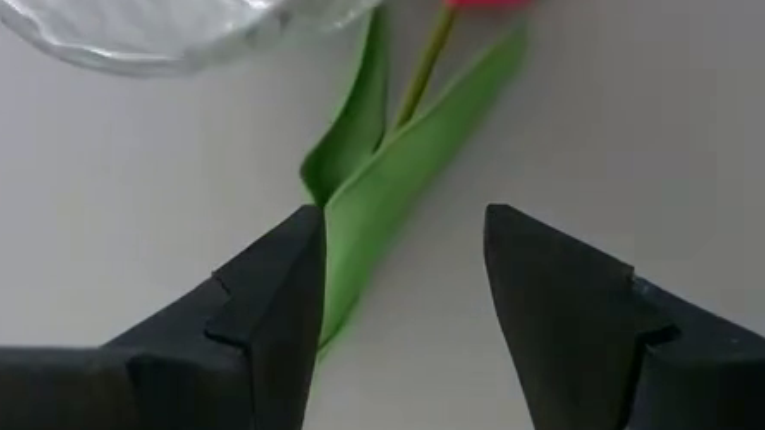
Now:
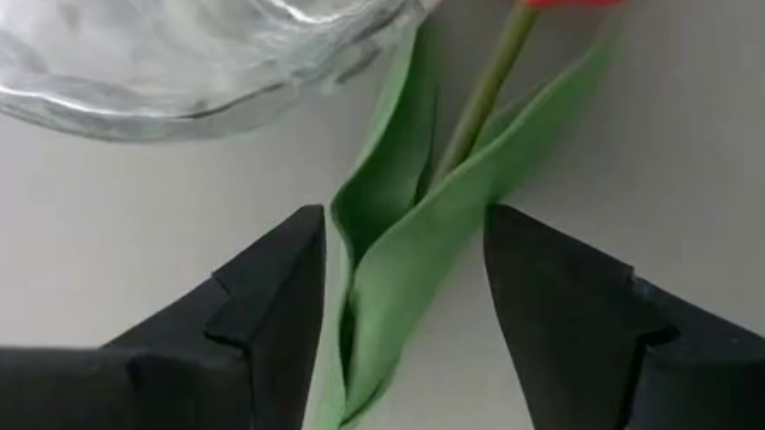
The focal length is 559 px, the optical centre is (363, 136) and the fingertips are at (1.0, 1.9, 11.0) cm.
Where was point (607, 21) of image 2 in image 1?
[514, 20]
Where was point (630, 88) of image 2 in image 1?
[540, 75]
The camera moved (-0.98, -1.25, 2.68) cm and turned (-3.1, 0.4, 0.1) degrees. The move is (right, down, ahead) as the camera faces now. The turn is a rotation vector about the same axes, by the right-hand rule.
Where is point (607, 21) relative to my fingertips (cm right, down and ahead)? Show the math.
Same point in image 1: (514, 20)
Lens distortion: small
Corrected for the turn = (514, 20) rotated by (3.1, -0.4, -0.1) degrees = (511, -12)
Shift in x = 511 − 607 = -96 px
Pixels from centre = 511 − 363 = 148 px
Depth = (focal length × move right − pixels from centre × move ahead) / shift = (559 × (-0.98) − 148 × 2.68) / (-96) = (-547.82 − 396.64) / (-96) = -944.46 / (-96) = 9.8 cm
Right of the camera = (x − centre x) × depth / focal length = (607 − 363) × 9.8 / 559 = 4.3 cm
Down from the camera = (y − centre y) × depth / focal length = (21 − 136) × 9.8 / 559 = -2.0 cm
Offset = (right, down, depth) − fingertips = (4.3, -2.0, 9.8) − (1.0, 1.9, 11.0) = (3.3, -3.9, -1.2) cm
Between the fingers? no
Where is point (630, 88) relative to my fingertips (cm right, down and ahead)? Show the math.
Same point in image 1: (540, 75)
Lens distortion: small
Corrected for the turn = (540, 75) rotated by (3.1, -0.4, -0.1) degrees = (537, 44)
Shift in x = 537 − 630 = -93 px
Pixels from centre = 537 − 363 = 174 px
Depth = (focal length × move right − pixels from centre × move ahead) / shift = (559 × (-0.98) − 174 × 2.68) / (-93) = (-547.82 − 466.32) / (-93) = -1014.14 / (-93) = 10.9 cm
Right of the camera = (x − centre x) × depth / focal length = (630 − 363) × 10.9 / 559 = 5.2 cm
Down from the camera = (y − centre y) × depth / focal length = (88 − 136) × 10.9 / 559 = -0.9 cm
Offset = (right, down, depth) − fingertips = (5.2, -0.9, 10.9) − (1.0, 1.9, 11.0) = (4.2, -2.8, -0.1) cm
Between the fingers? no
